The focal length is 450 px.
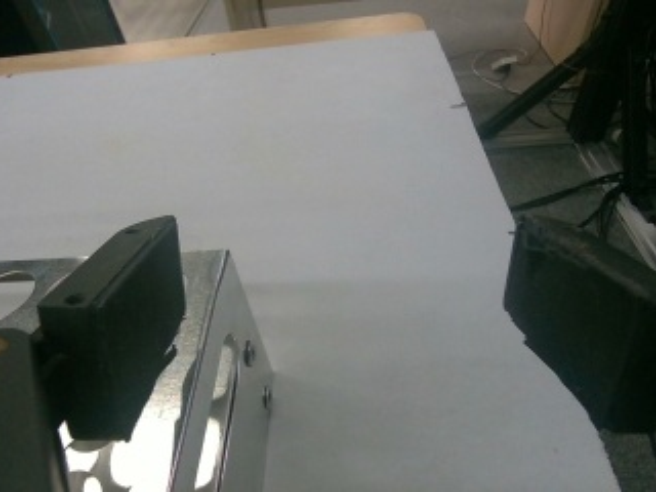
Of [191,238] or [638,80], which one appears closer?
[191,238]

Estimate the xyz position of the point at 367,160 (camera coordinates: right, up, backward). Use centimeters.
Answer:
(2.4, 5.2, -27.3)

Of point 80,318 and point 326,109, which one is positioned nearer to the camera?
point 80,318

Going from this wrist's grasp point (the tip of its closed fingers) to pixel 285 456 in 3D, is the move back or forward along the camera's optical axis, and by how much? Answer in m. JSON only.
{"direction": "forward", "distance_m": 0.052}

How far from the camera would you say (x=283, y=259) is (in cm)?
22.5

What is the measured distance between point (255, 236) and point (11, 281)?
12.1 cm

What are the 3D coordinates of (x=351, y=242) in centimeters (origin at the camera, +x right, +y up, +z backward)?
(1.2, 0.2, -22.8)

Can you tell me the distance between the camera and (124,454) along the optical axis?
0.087 metres

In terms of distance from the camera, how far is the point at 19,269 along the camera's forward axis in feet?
0.437

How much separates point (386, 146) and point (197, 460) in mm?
223

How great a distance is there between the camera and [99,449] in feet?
0.267

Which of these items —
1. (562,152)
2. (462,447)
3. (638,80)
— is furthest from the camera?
(562,152)

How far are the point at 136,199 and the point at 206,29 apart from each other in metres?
2.440

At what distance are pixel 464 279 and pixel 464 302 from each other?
0.010 meters

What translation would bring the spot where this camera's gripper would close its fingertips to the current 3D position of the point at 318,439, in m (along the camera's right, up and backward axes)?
(-0.009, -0.066, -0.055)

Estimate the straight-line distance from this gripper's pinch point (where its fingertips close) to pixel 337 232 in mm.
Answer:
122

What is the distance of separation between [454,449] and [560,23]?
1.811 metres

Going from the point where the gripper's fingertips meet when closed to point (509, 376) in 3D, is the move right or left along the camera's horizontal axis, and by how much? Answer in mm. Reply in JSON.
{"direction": "right", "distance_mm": 67}

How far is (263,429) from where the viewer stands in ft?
0.538

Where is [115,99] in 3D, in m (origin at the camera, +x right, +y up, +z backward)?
(-0.176, 0.122, -0.362)

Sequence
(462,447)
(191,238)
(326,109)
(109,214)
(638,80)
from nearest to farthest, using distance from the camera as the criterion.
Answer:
(462,447)
(191,238)
(109,214)
(326,109)
(638,80)

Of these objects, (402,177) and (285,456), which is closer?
(285,456)

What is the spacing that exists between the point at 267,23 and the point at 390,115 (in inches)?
53.51

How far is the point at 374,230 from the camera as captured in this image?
0.762 feet

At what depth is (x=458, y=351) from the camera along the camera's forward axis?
0.615 ft

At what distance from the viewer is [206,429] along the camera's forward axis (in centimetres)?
10.8

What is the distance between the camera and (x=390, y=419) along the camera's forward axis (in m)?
0.171
